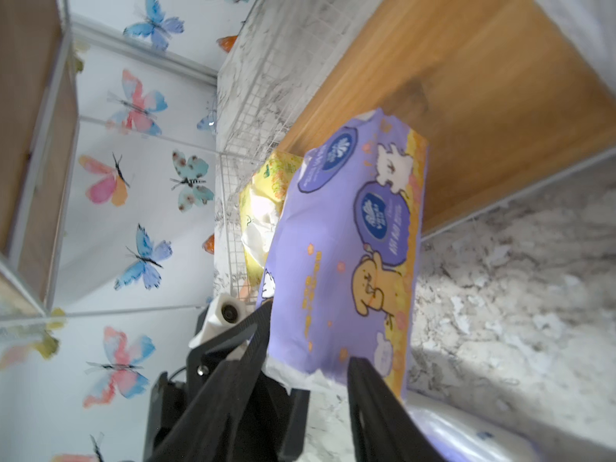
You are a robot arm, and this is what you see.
**Out of the surface at <296, 158> and the surface at <446, 194>, which is closer in?**
The surface at <446, 194>.

**Out of the surface at <7, 37> and the surface at <172, 61>, which is closer in?**
The surface at <7, 37>.

**Out of the surface at <541, 360> and the surface at <373, 176>, which is closer in?**
The surface at <373, 176>.

**At what distance from the camera does the surface at <584, 216> appear?**
143 millimetres.

**How far would I have to move to get from the surface at <7, 37> to the surface at <172, 61> in a straight line?**
613 millimetres.

